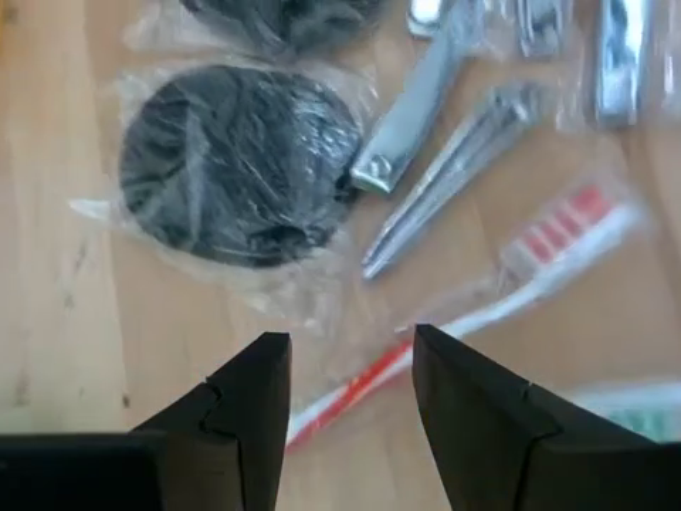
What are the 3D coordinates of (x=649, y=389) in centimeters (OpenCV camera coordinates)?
(9.1, 4.0, 14.1)

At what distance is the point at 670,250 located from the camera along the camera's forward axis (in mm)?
146

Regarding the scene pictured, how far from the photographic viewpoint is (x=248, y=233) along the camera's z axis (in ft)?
0.56

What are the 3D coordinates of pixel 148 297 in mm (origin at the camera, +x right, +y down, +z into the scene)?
(-76, 17, 177)

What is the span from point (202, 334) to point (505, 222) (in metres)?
0.12

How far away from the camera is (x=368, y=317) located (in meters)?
0.16

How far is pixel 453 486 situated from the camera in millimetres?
85

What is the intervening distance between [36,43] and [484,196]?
21.3 cm

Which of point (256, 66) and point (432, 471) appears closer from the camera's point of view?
point (432, 471)

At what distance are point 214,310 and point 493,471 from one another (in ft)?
0.41

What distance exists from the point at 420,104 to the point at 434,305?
0.227ft

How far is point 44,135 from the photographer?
0.647 ft

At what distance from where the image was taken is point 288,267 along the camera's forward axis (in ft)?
0.55

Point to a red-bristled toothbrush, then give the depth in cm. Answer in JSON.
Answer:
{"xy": [536, 290], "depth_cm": 15.1}

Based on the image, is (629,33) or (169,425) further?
(629,33)

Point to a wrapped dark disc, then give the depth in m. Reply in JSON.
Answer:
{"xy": [240, 159], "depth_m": 0.177}

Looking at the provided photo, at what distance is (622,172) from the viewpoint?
15.1 cm

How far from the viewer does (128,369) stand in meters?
0.17

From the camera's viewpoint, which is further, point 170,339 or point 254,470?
point 170,339
